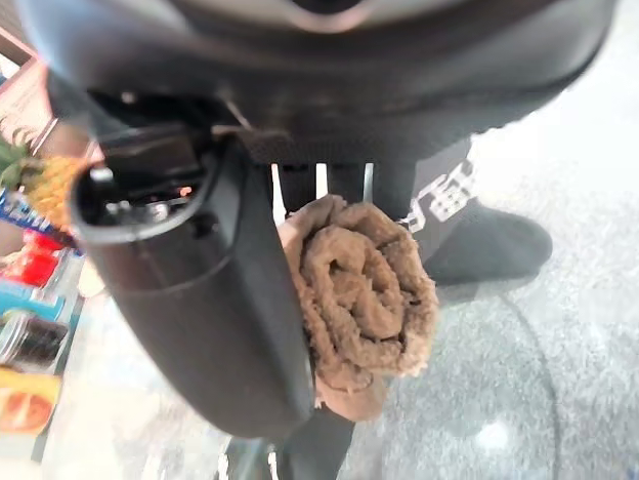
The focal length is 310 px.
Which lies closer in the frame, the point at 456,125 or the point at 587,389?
the point at 456,125

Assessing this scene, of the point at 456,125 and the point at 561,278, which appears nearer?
the point at 456,125

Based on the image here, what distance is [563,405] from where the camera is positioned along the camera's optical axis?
1.198ft

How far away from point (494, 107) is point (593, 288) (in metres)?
0.465

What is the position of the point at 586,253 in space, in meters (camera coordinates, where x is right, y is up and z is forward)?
(0.350, -0.018, 0.413)

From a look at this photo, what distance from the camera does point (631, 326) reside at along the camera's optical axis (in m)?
0.355

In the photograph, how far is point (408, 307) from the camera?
0.326 feet

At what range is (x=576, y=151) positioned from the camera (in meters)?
0.483

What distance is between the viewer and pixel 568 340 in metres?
0.386

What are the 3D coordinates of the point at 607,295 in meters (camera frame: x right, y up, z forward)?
(0.352, -0.068, 0.381)

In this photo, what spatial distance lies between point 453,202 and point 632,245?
388 millimetres

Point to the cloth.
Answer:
[363, 292]

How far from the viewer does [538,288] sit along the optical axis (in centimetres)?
42.9

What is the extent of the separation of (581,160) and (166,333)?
0.602 metres

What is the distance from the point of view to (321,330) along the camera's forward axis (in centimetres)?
8.8

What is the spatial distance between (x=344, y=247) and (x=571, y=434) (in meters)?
0.443

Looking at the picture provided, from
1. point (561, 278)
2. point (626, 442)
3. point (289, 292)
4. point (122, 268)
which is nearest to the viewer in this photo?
point (122, 268)

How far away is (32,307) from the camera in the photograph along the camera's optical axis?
0.545 m
